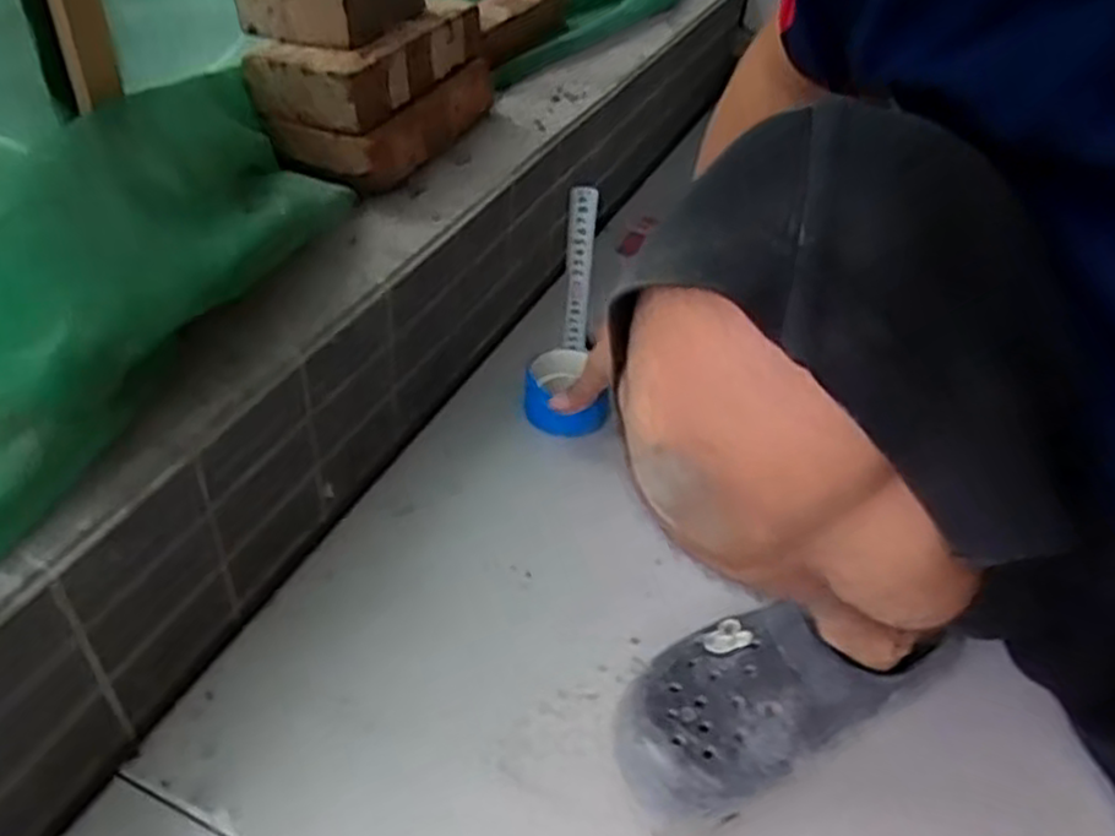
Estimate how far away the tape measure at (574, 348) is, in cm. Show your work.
Endpoints: (572, 187), (572, 438)
True size ≈ 21.4 cm
Size in the image = 438 - 187 = 251 px
Focal length ≈ 890 px
Depth = focal length · true size / size in the image = 890 · 21.4 / 251 = 75.9 cm
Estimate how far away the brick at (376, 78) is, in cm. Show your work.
Endpoints: (248, 92), (480, 52)
True size ≈ 20.2 cm
Size in the image = √((480 - 248)² + (92 - 52)²) = 235 px
Depth = focal length · true size / size in the image = 890 · 20.2 / 235 = 76.5 cm
